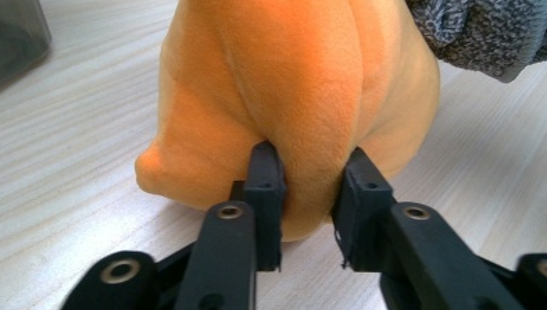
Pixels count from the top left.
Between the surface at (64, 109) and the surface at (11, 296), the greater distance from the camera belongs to the surface at (64, 109).
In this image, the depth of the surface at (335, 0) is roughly 78 millimetres.
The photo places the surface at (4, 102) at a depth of 172 millimetres.
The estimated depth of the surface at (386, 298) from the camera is 73 millimetres.
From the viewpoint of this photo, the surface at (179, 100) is 95 millimetres away.
